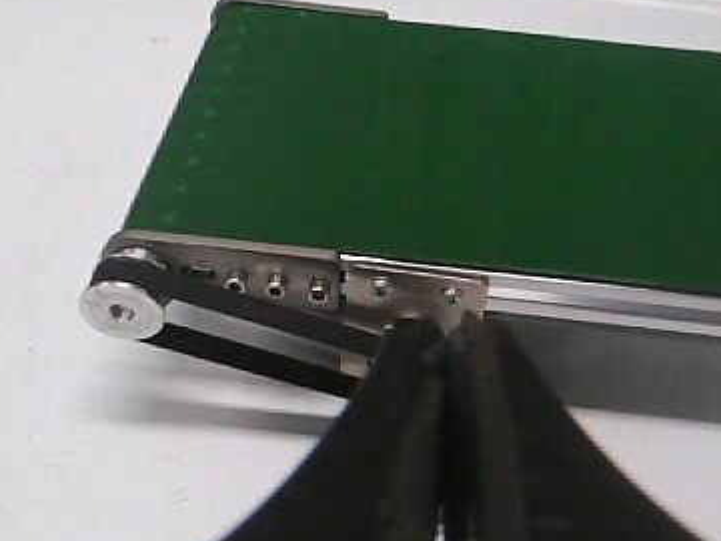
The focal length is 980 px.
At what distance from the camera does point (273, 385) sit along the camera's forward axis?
38.9 centimetres

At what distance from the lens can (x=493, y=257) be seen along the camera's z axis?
0.339 meters

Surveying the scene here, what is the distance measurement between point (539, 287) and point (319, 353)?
0.079m

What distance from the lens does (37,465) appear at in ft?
1.196

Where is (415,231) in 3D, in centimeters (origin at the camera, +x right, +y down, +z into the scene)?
(1.9, -1.4, 34.8)

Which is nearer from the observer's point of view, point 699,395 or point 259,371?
point 259,371

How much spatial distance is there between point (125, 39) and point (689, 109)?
307 mm

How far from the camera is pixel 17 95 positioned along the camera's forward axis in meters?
0.505

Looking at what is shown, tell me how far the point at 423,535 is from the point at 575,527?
0.57 inches

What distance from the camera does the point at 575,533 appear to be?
7.4cm

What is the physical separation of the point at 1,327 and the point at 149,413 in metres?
0.074

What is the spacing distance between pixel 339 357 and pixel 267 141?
0.301 ft

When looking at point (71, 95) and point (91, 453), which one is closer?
point (91, 453)

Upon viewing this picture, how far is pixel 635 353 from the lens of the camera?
40.5 centimetres

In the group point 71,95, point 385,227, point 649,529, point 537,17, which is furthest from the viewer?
point 537,17

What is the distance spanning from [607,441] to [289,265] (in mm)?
140

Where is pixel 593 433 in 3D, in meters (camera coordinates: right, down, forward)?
(0.089, 0.062, 0.378)

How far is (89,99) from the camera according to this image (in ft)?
1.657

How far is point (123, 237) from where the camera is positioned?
1.113 feet

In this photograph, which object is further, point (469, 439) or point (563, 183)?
point (563, 183)

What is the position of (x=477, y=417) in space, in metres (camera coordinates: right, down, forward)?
(0.012, 0.015, 0.100)

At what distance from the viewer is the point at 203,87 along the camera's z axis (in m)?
0.403

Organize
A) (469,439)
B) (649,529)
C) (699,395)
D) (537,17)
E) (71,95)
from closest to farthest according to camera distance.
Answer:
(649,529) → (469,439) → (699,395) → (71,95) → (537,17)
